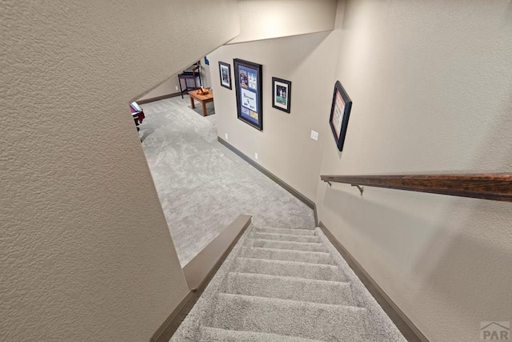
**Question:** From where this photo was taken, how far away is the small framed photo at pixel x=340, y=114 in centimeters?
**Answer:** Approx. 301 cm

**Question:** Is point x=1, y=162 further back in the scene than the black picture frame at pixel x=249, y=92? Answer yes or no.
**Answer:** No

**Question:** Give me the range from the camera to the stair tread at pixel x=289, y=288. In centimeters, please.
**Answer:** Approx. 223 cm

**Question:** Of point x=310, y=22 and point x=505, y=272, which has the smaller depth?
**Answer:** Point x=505, y=272

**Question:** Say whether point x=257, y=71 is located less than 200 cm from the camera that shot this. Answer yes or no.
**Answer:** No

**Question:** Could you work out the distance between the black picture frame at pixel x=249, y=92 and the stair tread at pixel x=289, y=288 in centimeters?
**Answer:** Approx. 322 cm

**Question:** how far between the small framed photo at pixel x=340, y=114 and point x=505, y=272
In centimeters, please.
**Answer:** Approx. 191 cm

